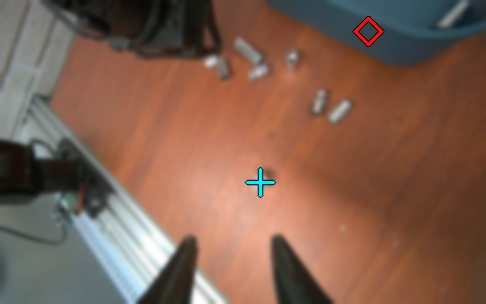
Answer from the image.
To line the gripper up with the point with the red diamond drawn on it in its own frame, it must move 11 cm up.
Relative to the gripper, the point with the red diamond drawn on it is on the right.
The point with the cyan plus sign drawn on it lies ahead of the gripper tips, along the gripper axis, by 11 cm.
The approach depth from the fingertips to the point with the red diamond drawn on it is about 12 cm.
